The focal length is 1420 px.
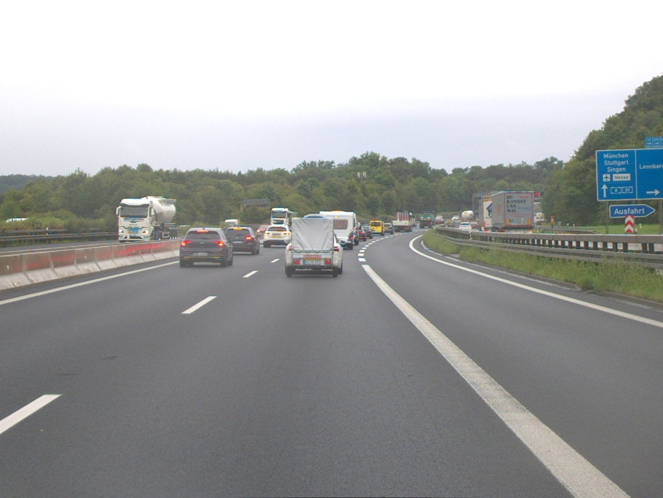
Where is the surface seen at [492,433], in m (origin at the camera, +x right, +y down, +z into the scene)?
(1.17, 1.33, 10.34)

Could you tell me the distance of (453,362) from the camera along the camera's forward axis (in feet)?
52.1

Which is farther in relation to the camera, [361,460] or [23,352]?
[23,352]

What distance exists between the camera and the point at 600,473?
8.80 metres

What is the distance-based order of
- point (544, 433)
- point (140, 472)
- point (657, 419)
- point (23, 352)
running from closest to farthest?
point (140, 472) → point (544, 433) → point (657, 419) → point (23, 352)

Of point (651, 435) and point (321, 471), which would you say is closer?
point (321, 471)

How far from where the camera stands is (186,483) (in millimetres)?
8405

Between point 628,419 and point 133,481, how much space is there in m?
4.59

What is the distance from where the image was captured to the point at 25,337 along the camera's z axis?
1931 cm

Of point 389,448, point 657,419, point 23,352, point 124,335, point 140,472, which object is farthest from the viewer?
point 124,335

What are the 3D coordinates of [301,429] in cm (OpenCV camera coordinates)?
(-23, 135, 1069)

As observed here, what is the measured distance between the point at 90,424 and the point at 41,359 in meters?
5.14

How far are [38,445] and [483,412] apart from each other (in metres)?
3.75

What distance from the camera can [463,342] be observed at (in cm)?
1885

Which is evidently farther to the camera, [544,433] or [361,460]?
[544,433]

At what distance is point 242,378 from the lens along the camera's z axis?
46.8 feet

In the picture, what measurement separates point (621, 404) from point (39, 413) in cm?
498

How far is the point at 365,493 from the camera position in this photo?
8259 mm

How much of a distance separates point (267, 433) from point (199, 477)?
181cm

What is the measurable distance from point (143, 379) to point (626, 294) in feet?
62.5

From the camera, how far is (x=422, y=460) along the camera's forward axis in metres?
9.42

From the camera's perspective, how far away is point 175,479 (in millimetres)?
8644

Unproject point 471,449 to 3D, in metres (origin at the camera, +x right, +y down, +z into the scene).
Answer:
(0.97, 1.37, 9.79)
